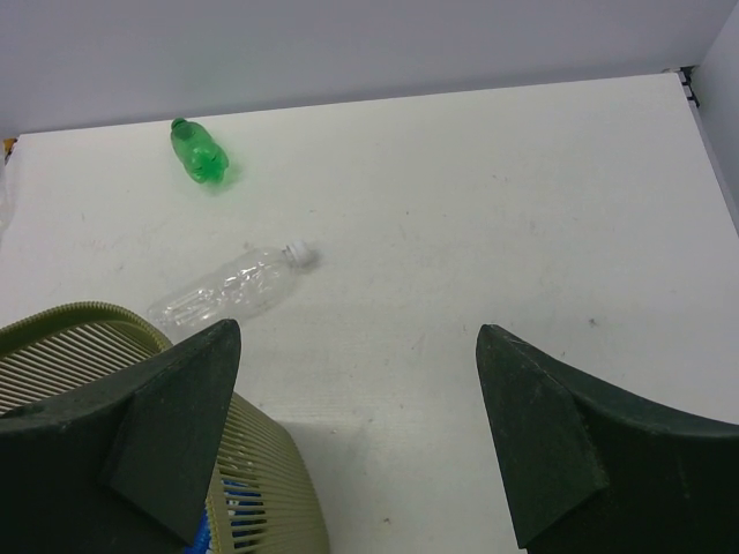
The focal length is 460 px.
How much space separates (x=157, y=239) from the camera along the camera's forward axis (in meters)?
0.663

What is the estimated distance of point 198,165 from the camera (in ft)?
2.090

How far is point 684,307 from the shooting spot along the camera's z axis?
1.656 ft

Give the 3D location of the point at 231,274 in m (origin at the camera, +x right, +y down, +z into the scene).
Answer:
(-0.180, -0.002, 0.602)

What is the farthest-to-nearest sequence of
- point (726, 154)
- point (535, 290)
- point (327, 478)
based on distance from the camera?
point (726, 154) → point (535, 290) → point (327, 478)

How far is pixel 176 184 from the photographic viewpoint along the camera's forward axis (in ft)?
2.313

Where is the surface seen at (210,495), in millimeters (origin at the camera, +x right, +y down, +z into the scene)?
(-76, 107, 219)

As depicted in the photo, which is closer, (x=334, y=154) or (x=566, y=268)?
(x=566, y=268)

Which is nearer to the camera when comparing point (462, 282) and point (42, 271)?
point (462, 282)

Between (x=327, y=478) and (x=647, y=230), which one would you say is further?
(x=647, y=230)

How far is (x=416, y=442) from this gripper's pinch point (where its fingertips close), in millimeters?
380

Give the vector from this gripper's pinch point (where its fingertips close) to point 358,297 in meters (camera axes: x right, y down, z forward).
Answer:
(-0.008, 0.009, 0.424)

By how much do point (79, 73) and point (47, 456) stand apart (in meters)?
0.824

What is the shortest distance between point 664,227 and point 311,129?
50.8cm

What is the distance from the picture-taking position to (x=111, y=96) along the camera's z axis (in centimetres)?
73.4

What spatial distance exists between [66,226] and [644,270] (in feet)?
2.684

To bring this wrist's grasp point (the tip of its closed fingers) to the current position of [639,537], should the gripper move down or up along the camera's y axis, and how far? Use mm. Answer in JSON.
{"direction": "down", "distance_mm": 20}

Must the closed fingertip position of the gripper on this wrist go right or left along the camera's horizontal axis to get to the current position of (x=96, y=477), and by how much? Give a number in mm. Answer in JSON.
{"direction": "left", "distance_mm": 38}

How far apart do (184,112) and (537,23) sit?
22.22 inches

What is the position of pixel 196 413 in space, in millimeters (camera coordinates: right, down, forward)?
(-41, 33, 109)

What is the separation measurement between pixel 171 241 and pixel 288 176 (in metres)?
0.195

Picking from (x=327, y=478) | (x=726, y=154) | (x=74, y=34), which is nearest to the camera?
(x=327, y=478)

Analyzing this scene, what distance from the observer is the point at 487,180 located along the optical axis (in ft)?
2.030

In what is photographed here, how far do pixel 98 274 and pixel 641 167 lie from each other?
764mm

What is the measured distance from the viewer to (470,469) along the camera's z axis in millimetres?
468

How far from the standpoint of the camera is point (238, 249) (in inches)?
24.96

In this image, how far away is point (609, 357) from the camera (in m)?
0.495
